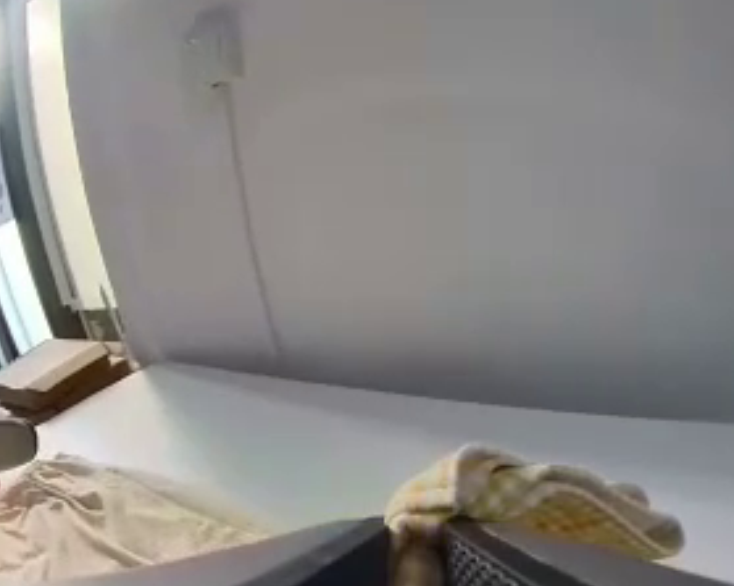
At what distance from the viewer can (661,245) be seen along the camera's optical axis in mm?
398

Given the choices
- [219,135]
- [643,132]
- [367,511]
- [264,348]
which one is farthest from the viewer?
[264,348]

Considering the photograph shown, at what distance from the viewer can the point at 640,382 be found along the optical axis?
446 millimetres

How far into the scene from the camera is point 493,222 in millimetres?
474

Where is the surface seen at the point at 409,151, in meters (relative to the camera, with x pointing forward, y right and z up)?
(0.492, 0.051, 0.181)

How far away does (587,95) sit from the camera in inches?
15.36

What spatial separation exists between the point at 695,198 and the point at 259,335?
0.671m

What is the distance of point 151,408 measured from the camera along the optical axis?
598 millimetres

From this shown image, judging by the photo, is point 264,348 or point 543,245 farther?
point 264,348

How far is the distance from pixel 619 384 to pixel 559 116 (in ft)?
1.166

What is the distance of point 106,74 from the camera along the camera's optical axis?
640mm

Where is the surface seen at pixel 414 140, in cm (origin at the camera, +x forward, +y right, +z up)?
(48.5, 5.6, 19.3)

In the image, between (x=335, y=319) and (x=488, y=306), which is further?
(x=335, y=319)

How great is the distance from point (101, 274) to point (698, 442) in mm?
1660

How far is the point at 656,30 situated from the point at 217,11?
1.941ft

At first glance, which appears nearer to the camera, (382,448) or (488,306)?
(382,448)

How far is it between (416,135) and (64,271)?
5.219ft

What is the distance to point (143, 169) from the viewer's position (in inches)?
26.55

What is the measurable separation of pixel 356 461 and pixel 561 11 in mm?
557

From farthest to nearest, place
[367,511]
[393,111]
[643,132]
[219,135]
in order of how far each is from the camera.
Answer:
[219,135], [393,111], [643,132], [367,511]

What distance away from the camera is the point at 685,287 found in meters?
0.398

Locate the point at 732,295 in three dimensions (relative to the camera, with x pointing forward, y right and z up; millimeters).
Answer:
(375, 453, 6)

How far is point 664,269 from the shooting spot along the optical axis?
40.3cm
